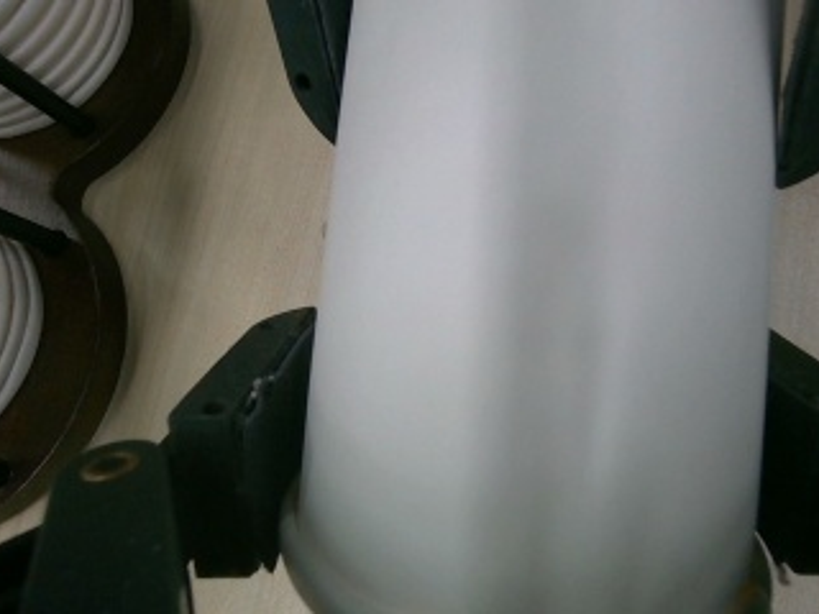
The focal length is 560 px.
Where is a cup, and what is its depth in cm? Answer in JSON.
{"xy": [538, 308], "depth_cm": 5.1}
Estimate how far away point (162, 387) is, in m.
0.159
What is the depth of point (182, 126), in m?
0.177
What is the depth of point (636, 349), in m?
0.052
